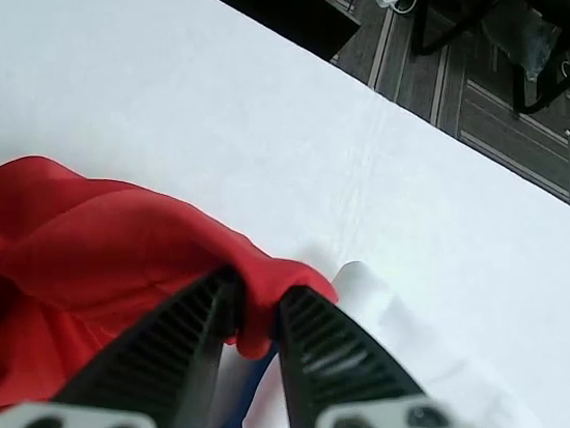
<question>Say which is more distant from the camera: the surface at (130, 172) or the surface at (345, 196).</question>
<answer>The surface at (345, 196)</answer>
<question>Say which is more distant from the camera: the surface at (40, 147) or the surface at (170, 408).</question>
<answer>The surface at (40, 147)</answer>
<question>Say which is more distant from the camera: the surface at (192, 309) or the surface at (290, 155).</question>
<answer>The surface at (290, 155)</answer>
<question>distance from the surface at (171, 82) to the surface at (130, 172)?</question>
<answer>7.1cm</answer>
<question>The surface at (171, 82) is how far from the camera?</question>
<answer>30.3cm</answer>
